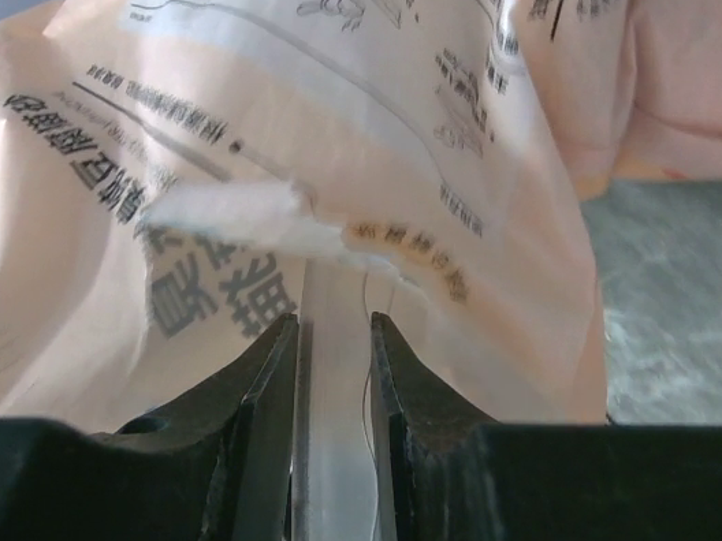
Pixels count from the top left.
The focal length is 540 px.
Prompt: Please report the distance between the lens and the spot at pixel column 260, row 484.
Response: 90 millimeters

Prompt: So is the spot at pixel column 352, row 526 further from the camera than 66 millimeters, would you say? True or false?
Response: true

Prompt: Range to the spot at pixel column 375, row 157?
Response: 134 millimeters

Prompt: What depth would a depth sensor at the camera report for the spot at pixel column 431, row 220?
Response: 135 millimeters

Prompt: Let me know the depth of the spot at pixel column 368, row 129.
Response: 133 millimeters

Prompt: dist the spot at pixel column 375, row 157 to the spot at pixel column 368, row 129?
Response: 7 millimeters

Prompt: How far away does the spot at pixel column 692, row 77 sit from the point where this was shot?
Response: 136 millimeters

